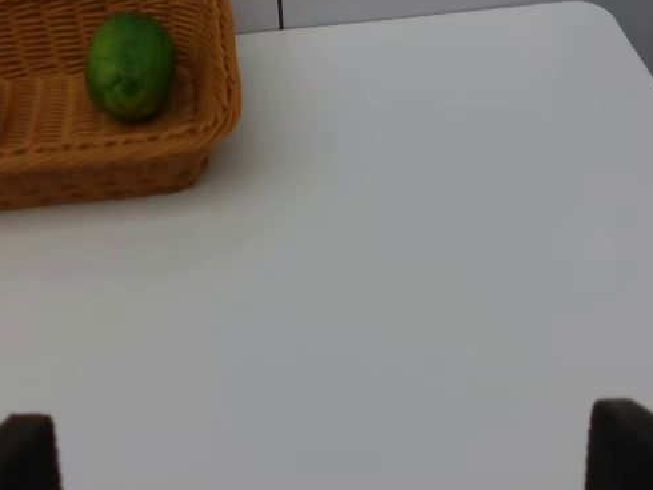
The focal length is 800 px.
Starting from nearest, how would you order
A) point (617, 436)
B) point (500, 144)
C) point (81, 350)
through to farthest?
point (617, 436)
point (81, 350)
point (500, 144)

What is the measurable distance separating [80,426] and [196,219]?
148 mm

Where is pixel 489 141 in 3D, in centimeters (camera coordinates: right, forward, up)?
(10.5, 52.2, 6.6)

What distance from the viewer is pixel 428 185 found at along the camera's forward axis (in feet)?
1.631

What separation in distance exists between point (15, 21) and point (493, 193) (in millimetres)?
338

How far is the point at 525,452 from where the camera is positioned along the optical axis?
0.374m

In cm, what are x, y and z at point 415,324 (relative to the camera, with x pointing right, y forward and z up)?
(4.7, 42.6, -4.2)

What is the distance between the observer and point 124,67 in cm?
48.4

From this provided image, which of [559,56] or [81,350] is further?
[559,56]

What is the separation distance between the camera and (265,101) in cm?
56.2

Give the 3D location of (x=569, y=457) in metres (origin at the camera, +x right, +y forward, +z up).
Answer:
(0.110, 0.372, -0.096)

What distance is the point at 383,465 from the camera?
37.2cm

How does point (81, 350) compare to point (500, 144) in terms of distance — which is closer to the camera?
point (81, 350)

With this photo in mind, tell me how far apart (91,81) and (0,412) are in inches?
8.20

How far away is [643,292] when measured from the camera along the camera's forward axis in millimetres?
434

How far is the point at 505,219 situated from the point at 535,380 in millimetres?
111

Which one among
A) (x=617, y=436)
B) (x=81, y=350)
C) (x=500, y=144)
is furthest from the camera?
(x=500, y=144)

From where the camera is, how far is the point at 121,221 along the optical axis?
0.488m

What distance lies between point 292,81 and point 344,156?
90 mm

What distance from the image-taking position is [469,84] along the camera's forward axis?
0.564 metres

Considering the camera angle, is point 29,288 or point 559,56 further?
point 559,56

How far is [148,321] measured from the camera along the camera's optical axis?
1.426ft

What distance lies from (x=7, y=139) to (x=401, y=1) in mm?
304
